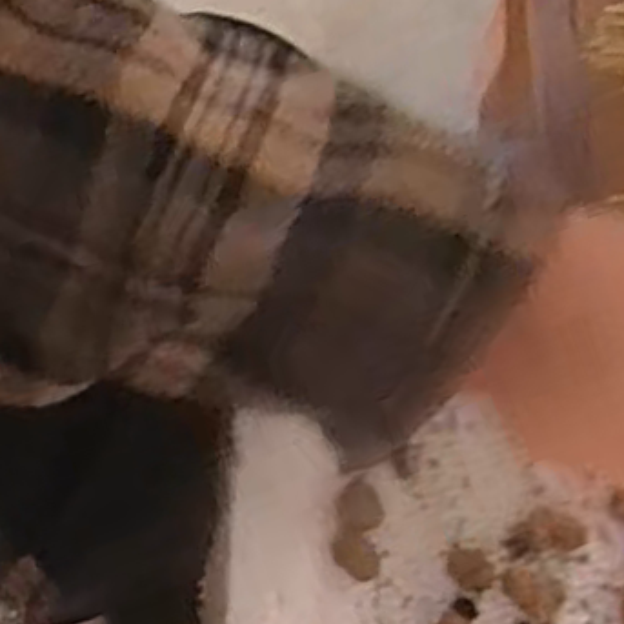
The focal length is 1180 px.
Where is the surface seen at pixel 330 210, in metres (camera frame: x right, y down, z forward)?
(0.004, -0.022, 0.257)

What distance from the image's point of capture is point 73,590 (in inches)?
24.01

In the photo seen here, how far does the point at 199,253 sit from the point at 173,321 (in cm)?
1.7

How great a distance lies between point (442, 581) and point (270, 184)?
0.17m

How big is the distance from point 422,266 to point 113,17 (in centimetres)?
9.4

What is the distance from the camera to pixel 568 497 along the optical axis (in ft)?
1.28

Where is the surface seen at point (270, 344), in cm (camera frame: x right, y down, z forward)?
(-1.0, 0.8, 27.5)

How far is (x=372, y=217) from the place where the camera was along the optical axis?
10.06 inches

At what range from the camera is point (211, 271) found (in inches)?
9.94

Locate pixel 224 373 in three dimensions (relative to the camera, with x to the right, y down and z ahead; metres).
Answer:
(-0.022, 0.015, 0.292)

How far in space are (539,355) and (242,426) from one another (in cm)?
12.1

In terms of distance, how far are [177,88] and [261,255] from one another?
45 millimetres

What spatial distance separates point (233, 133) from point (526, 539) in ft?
0.61

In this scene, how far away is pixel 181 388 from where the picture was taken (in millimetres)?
306

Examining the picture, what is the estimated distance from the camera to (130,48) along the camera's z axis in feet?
0.88

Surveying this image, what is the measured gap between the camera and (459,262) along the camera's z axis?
0.841 feet

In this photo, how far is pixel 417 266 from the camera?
0.25 m

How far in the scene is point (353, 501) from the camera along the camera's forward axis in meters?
0.38
